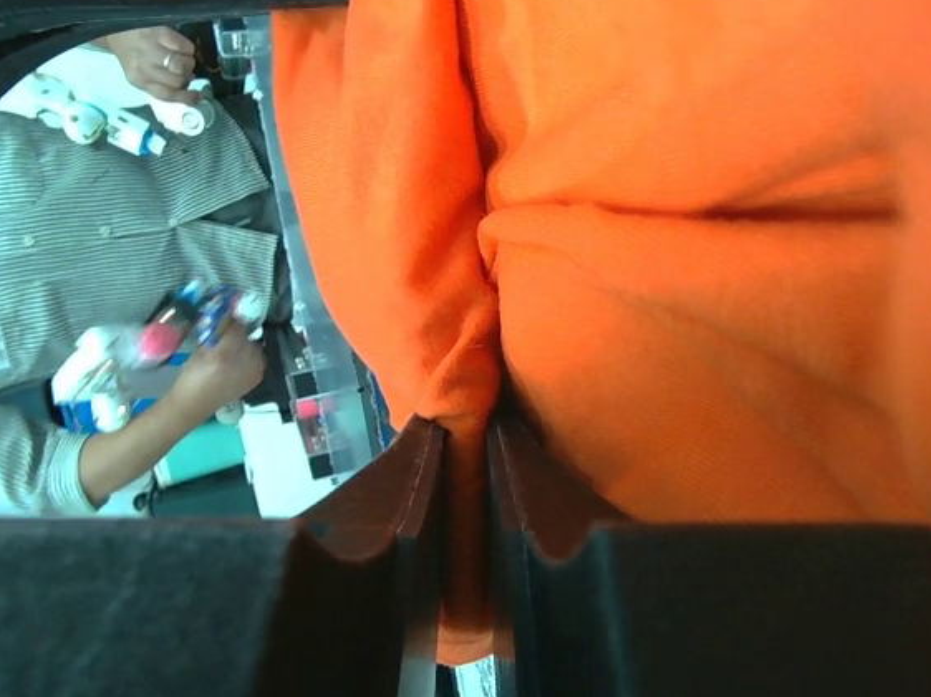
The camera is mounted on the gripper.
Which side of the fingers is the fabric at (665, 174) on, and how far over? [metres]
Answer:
0.025 m to the right or so.
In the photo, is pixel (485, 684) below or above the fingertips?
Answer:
Pixel (485, 684) appears below the fingertips in the photo.
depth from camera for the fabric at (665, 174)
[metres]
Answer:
I'd say 0.082 m.
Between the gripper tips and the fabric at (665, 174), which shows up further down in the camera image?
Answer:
In the camera image, the gripper tips appear further down.
